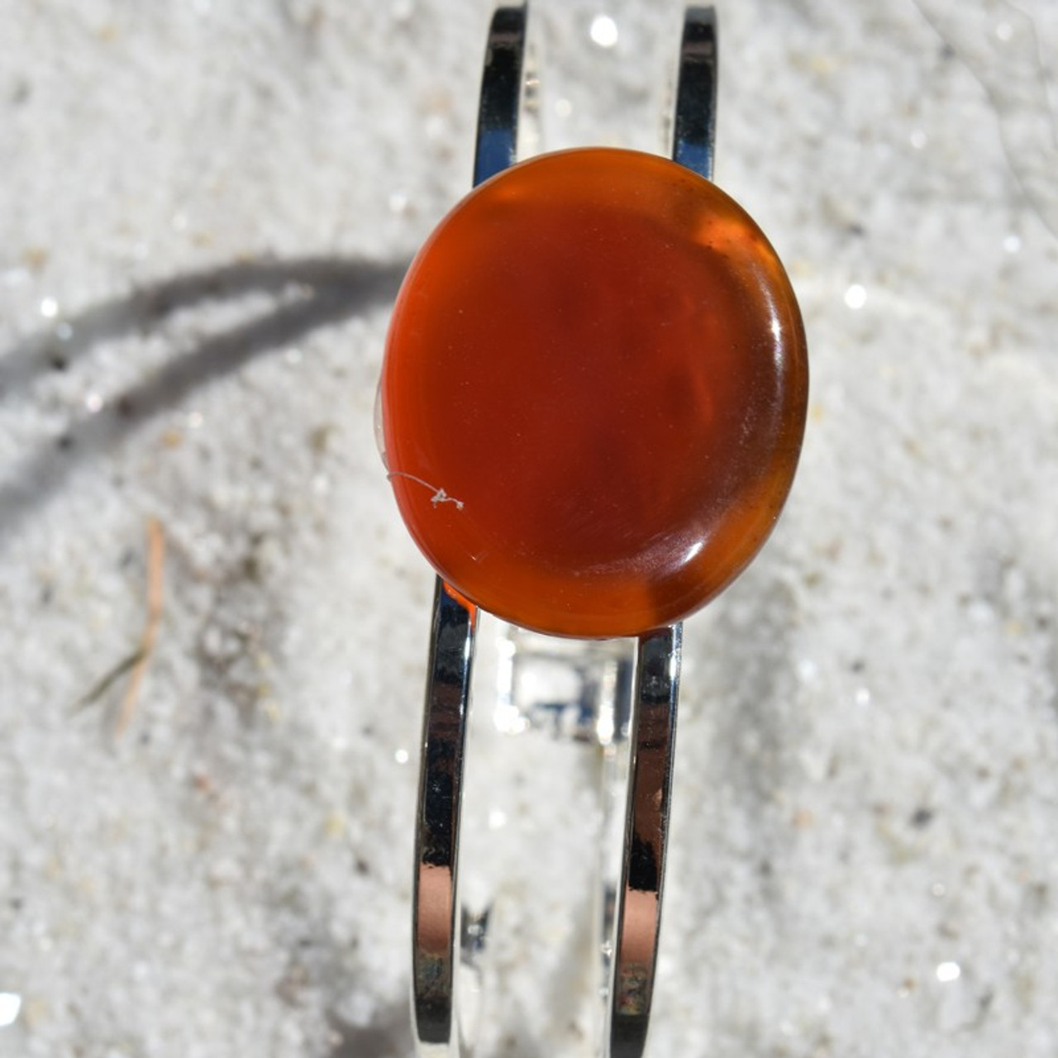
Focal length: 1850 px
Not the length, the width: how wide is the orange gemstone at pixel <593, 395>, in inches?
0.9 in

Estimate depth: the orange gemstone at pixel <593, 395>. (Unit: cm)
10.3 cm

